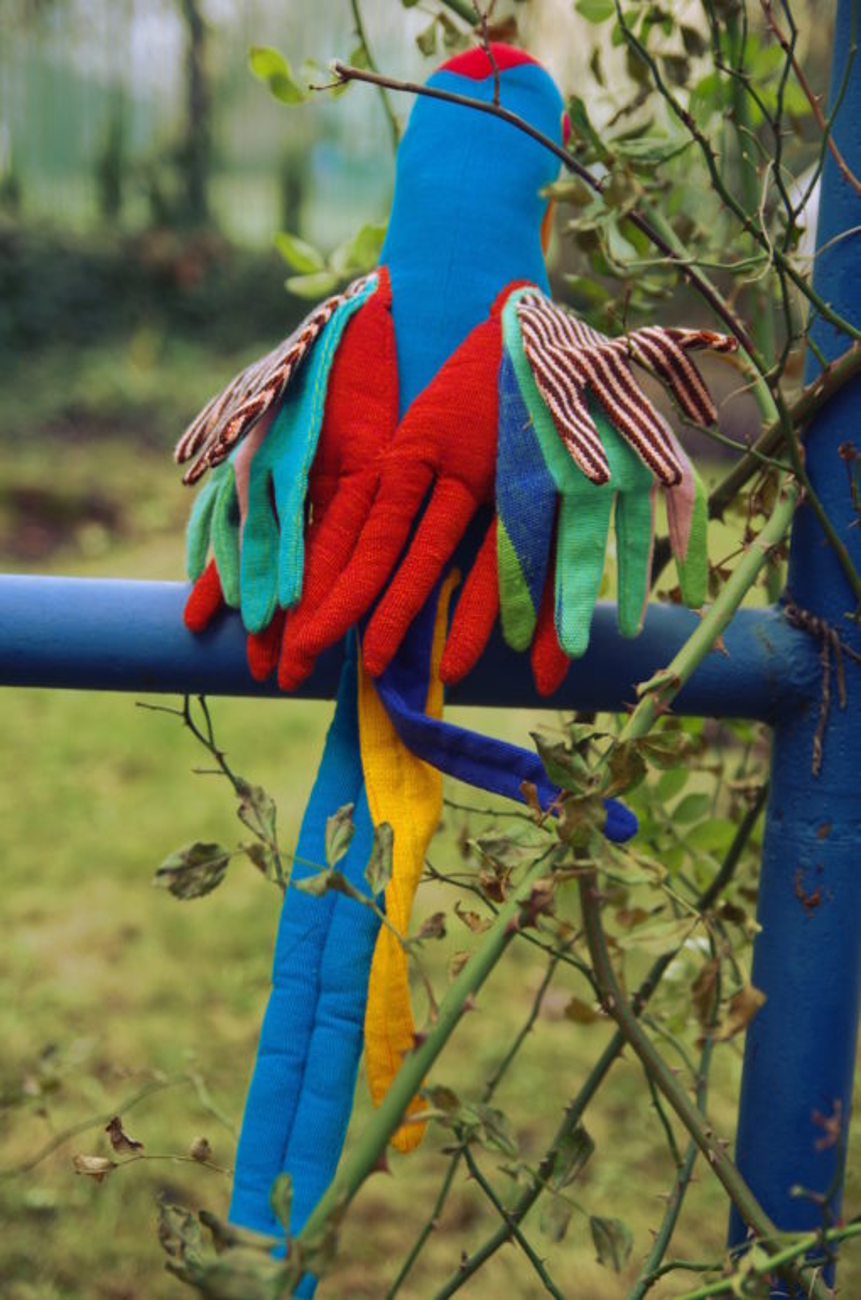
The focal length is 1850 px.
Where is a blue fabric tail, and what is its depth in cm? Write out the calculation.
Pixel: (311, 1003)
Endpoints: (301, 1292), (351, 639)
Size in pixels = sqrt((351 - 301)^2 + (1292 - 639)^2) = 655 px
Real size: about 33.7 cm
Distance = focal length * real size / size in pixels = 1850 * 33.7 / 655 = 95.2 cm
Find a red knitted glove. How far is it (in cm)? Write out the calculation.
Pixel: (331, 475)
Endpoints: (254, 674), (385, 272)
Size in pixels = sqrt((385 - 254)^2 + (674 - 272)^2) = 423 px
Real size: about 23.2 cm
Distance = focal length * real size / size in pixels = 1850 * 23.2 / 423 = 101.5 cm
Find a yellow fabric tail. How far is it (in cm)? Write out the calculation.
Pixel: (414, 831)
Endpoints: (394, 1145), (454, 573)
Size in pixels = sqrt((454 - 394)^2 + (1145 - 573)^2) = 575 px
Real size: about 30.2 cm
Distance = focal length * real size / size in pixels = 1850 * 30.2 / 575 = 97.2 cm
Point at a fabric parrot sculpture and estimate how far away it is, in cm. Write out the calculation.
Pixel: (380, 552)
Endpoints: (304, 1287), (524, 54)
Size in pixels = sqrt((524 - 304)^2 + (1287 - 54)^2) = 1252 px
Real size: about 67.0 cm
Distance = focal length * real size / size in pixels = 1850 * 67.0 / 1252 = 99.0 cm
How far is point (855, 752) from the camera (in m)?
1.067
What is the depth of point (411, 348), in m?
1.054
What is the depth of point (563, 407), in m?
0.956
